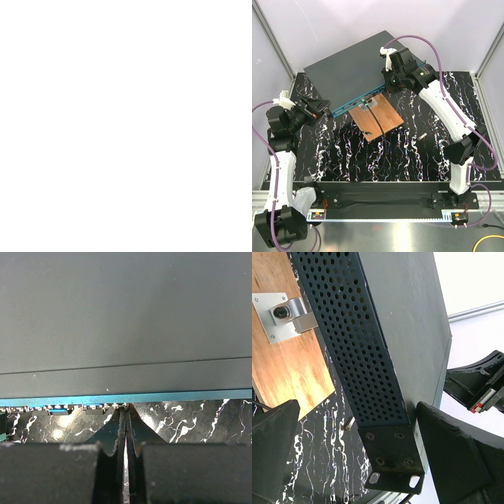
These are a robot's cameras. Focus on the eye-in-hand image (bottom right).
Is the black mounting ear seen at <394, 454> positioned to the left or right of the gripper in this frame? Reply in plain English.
To reach the black mounting ear seen at <394, 454>, the hand has to go right.

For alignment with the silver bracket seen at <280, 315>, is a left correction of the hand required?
yes

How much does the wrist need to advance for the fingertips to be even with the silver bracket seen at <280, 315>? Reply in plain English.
Ignoring sideways offset, the silver bracket seen at <280, 315> is ahead of the fingertips along the gripper's pointing direction by 27.8 centimetres.

